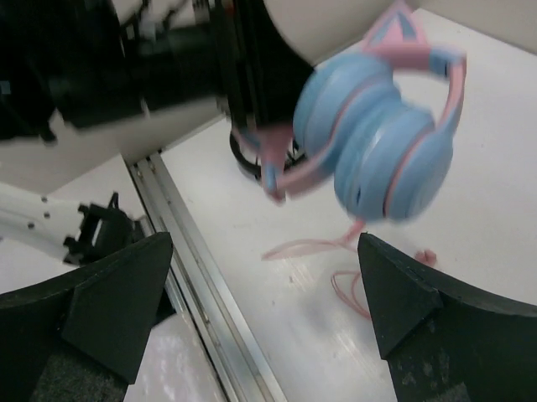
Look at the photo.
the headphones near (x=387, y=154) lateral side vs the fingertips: right
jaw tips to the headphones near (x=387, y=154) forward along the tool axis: 0.070 meters
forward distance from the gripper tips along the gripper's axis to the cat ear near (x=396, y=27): 0.184 meters
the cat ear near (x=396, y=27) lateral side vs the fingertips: right
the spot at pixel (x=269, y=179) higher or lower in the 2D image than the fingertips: higher
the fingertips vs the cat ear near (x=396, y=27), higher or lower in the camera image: lower
